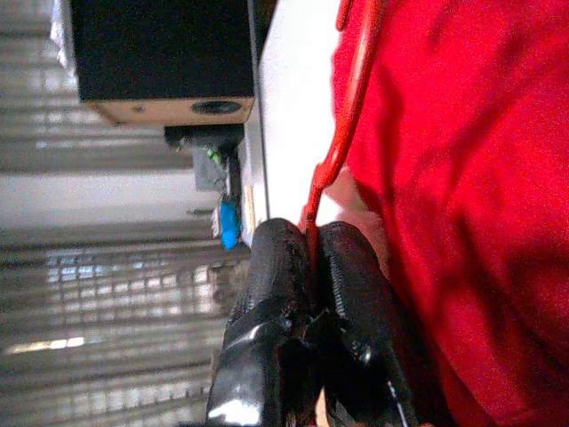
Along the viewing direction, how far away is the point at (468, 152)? 11cm
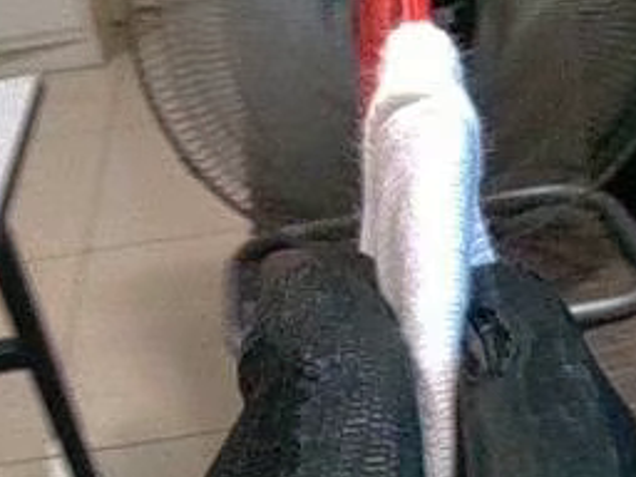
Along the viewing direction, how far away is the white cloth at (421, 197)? 8cm
